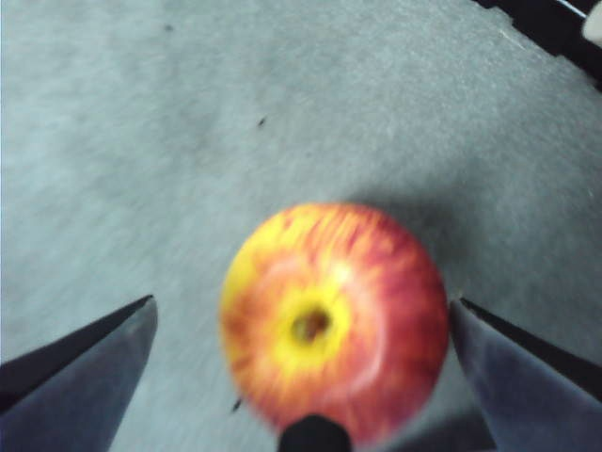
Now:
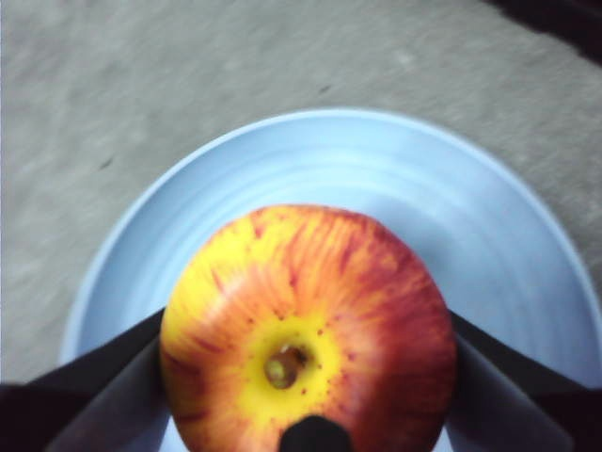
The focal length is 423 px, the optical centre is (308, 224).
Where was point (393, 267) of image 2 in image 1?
moved
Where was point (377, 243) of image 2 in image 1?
moved
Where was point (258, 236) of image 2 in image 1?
moved
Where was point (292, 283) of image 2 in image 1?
moved
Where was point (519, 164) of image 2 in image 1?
out of view
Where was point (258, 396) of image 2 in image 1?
moved
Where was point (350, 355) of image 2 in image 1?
moved
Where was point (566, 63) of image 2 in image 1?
out of view
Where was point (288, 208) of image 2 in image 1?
moved
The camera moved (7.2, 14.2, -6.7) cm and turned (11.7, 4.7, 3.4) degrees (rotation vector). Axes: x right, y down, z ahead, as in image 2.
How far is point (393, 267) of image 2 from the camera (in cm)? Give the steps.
In image 1: it moved, so can't triangulate
Depth by eye: about 8.6 cm
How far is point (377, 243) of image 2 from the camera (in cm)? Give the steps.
In image 1: it moved, so can't triangulate
Depth by eye: about 8.7 cm
